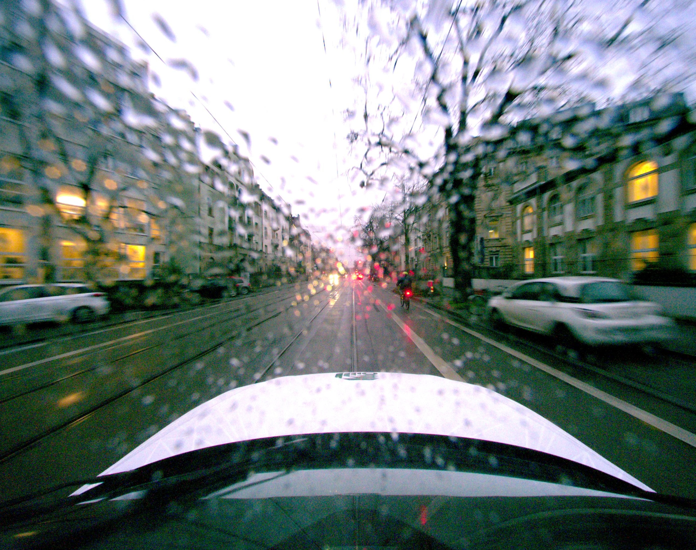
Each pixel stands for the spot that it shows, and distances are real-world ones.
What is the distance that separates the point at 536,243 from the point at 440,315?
16.7m

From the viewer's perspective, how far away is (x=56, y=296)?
29.5ft

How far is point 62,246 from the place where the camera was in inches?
697

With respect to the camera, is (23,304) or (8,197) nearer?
(23,304)

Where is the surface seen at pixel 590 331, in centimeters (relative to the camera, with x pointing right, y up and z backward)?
(432, -105, -474)

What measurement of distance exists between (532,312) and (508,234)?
3050 centimetres

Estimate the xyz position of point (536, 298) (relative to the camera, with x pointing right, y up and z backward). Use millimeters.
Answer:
(4191, -564, -5931)

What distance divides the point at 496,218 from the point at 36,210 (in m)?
39.8

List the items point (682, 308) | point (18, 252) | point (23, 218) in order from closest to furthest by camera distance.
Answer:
1. point (682, 308)
2. point (23, 218)
3. point (18, 252)

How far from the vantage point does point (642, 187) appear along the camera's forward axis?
13.5 meters

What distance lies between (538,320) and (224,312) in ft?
36.9

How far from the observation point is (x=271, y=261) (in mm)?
53241

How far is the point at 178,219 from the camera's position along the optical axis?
2852 cm

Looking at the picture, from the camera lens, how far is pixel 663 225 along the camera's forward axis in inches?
492

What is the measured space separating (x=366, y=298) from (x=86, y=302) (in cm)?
1279

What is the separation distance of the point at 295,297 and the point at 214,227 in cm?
2077

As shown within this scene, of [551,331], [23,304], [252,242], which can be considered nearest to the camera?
[551,331]

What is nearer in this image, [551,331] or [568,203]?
[551,331]

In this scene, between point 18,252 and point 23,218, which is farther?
point 18,252

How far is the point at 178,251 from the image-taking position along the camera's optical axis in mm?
28536

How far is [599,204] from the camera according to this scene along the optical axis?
51.5ft

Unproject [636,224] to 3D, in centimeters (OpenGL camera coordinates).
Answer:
(1482, 252, -1362)

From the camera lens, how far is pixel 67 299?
912 centimetres
